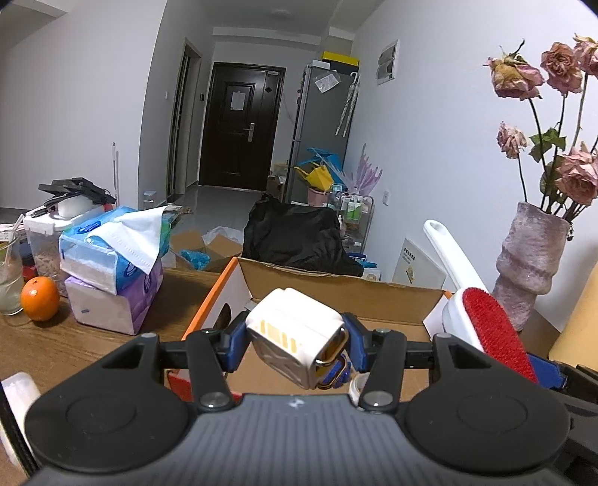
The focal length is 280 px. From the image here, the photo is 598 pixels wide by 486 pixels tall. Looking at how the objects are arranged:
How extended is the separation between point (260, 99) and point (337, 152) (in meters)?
2.069

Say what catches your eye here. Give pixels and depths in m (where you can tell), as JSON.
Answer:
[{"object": "gold clasp", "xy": [327, 362], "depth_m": 0.119}, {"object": "wooden table", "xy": [74, 344], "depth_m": 0.246}, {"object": "food container", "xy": [45, 232]}, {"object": "glass", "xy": [9, 280]}, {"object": "open cardboard box", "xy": [336, 289], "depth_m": 0.399}]

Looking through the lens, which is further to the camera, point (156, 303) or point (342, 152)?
point (342, 152)

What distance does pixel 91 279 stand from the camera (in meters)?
0.258

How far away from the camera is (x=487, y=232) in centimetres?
83.8

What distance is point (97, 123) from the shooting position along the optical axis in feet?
6.270

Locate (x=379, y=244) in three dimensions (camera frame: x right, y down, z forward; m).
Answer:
(0.529, -0.034, 1.775)

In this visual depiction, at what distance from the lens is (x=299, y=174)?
8.811 ft

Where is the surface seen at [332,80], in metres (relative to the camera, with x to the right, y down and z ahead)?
(0.351, -1.718, 2.465)

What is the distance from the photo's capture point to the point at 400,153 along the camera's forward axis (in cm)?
157.8

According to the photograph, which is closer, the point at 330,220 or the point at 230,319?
the point at 230,319

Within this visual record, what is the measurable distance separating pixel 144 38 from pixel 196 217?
2.015 metres

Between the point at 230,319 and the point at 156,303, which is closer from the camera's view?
the point at 230,319

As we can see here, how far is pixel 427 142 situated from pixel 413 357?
1466mm

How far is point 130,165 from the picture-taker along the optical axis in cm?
215.0

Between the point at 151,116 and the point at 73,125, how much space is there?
2.772ft

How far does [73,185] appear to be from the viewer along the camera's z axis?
28.2 centimetres

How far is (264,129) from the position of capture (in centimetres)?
419.0
